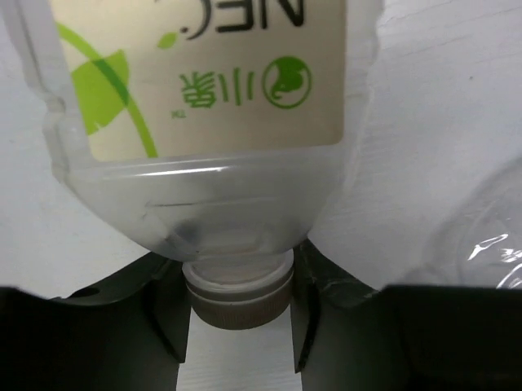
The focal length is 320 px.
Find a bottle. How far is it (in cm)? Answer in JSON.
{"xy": [194, 129], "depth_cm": 6.8}
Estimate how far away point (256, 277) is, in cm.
10.5
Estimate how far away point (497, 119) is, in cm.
13.2
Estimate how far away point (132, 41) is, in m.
0.060
